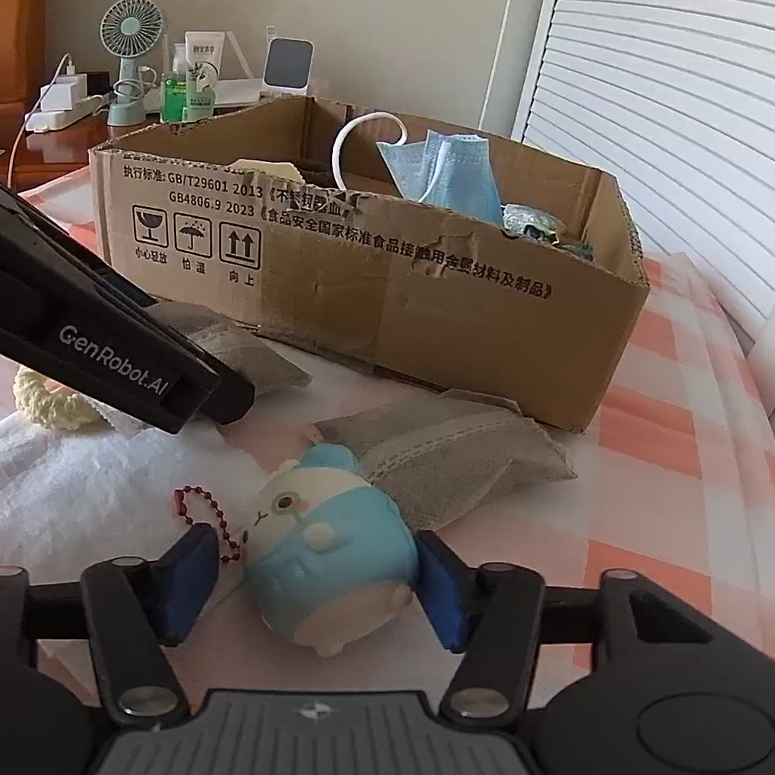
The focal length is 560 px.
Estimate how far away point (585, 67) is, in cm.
64.2
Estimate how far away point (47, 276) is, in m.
0.093
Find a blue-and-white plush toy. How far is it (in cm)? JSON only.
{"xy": [328, 553], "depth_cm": 11.7}
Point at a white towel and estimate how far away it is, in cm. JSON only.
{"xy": [47, 502], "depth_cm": 16.8}
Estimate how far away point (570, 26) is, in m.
0.670
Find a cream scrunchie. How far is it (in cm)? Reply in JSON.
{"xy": [56, 410], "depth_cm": 19.3}
